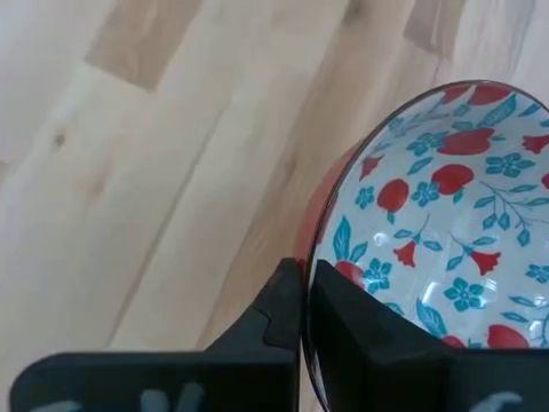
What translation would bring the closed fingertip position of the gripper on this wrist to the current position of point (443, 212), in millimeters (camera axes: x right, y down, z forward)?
(61, -16, 46)

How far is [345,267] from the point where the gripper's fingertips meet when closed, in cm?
4.1

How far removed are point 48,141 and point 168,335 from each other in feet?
0.433

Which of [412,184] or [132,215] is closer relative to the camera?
[412,184]

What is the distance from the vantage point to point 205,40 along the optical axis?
0.236 m

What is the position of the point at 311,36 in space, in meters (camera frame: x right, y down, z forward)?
(0.025, -0.114, 0.249)

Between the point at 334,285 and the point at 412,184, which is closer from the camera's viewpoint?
the point at 334,285

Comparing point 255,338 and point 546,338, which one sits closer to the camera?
point 255,338

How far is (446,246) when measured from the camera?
0.520 feet

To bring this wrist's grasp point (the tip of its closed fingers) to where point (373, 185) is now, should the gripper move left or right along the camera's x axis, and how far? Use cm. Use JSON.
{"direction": "right", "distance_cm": 2.9}

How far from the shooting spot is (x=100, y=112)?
0.219 metres

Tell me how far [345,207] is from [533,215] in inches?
2.96

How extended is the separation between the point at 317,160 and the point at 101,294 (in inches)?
5.92

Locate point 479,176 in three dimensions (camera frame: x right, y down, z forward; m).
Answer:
(0.082, -0.012, 0.148)

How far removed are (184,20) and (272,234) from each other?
148 millimetres

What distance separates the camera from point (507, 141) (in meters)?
0.136

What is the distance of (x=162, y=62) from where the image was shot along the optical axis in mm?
230

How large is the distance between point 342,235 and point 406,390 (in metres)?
0.098

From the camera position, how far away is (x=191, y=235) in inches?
8.57

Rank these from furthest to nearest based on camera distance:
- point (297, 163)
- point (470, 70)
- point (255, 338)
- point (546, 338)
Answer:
1. point (470, 70)
2. point (297, 163)
3. point (546, 338)
4. point (255, 338)

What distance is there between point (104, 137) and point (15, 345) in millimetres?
123

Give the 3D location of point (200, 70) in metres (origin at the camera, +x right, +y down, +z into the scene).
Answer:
(-0.047, -0.085, 0.233)

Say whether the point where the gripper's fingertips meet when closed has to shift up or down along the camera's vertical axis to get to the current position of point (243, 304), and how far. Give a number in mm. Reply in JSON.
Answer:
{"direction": "down", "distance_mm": 39}

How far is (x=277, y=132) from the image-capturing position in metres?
0.236

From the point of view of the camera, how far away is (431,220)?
0.156 meters

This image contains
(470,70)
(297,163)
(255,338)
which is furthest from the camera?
(470,70)

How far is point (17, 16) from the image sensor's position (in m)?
0.219
